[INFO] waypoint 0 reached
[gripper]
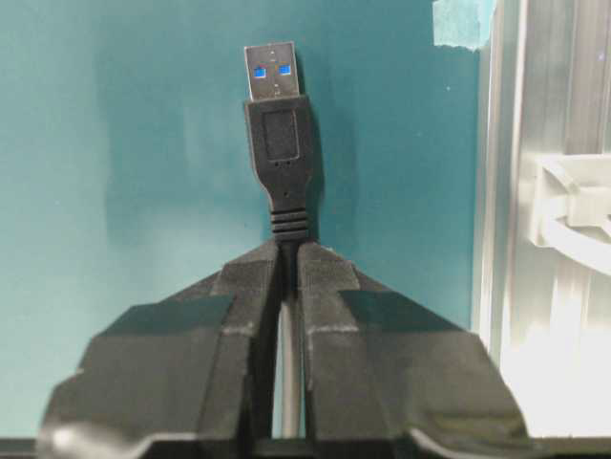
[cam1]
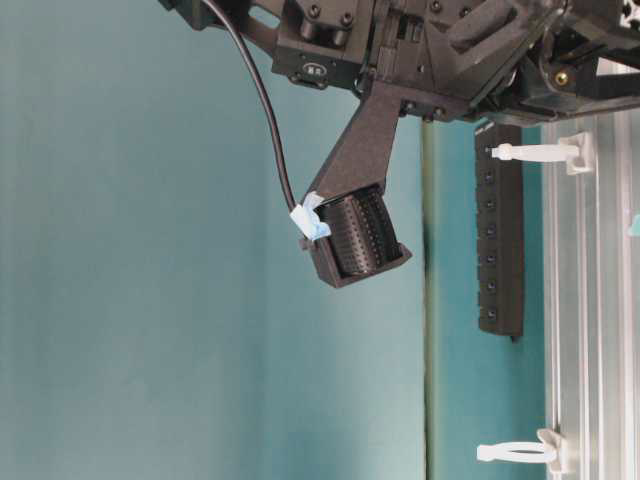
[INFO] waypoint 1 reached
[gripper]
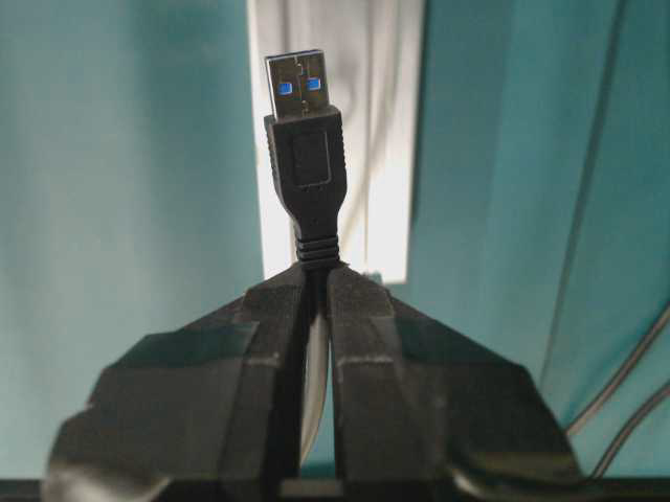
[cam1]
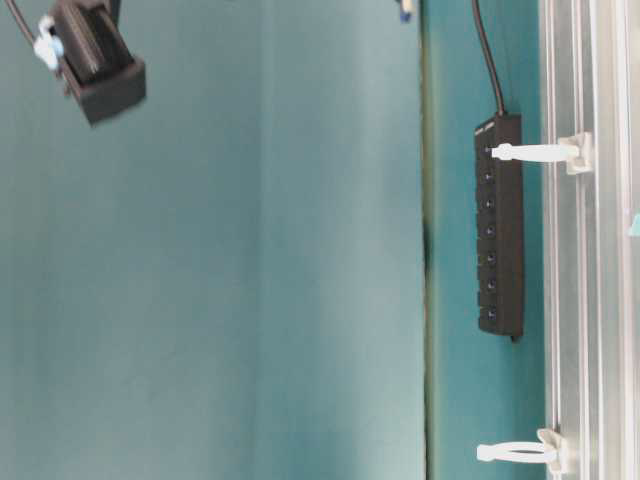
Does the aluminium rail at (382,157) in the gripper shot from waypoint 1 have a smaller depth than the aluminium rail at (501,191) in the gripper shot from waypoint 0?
No.

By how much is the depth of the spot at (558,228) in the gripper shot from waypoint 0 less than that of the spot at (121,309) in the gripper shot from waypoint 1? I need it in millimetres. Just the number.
183

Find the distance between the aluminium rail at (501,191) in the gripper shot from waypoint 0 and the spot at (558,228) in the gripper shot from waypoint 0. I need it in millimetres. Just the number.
22

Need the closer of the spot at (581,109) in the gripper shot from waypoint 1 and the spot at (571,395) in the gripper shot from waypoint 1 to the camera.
spot at (581,109) in the gripper shot from waypoint 1

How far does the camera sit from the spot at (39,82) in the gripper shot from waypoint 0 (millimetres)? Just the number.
148

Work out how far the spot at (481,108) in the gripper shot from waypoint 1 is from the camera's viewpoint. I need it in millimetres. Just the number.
279

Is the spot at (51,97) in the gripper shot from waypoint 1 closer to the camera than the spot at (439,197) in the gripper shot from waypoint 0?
No.

